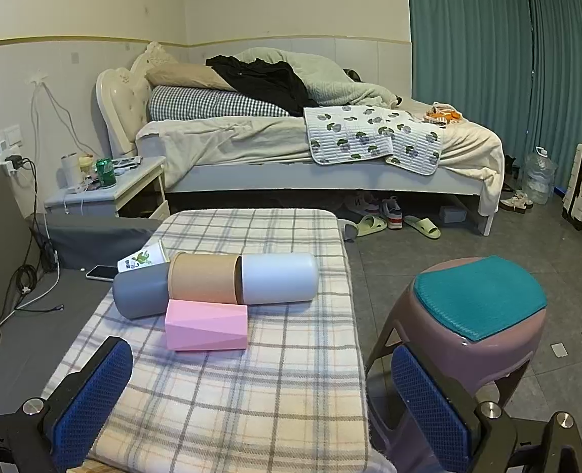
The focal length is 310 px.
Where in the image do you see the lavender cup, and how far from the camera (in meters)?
(279, 277), 0.411 meters

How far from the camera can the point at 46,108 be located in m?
0.94

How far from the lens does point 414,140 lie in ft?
4.51

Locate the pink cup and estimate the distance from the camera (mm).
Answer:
[206, 325], 337 mm

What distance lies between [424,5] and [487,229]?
223.7 centimetres

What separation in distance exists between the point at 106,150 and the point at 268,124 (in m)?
0.89

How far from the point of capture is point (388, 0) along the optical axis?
7.198ft

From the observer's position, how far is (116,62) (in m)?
1.41

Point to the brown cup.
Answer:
(204,277)

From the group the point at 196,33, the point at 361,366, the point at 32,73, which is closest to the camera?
the point at 361,366

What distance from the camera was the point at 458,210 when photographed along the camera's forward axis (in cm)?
171.9

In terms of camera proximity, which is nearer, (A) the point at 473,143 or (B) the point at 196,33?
(A) the point at 473,143

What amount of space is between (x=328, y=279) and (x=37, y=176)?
1.21 meters

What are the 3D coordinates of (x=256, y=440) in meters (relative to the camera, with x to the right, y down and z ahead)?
(-0.031, 0.200, 0.259)

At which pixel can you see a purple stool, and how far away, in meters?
(463, 356), 0.420 meters

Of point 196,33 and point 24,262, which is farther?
point 196,33

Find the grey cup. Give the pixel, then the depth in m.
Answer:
(140,289), 0.388 m

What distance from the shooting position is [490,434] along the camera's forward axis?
0.06m

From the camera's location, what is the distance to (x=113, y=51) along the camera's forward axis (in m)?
1.36

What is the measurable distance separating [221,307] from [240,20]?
9.495 feet

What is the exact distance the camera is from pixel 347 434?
0.26m

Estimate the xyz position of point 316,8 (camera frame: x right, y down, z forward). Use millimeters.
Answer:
(279, -2068, 2279)
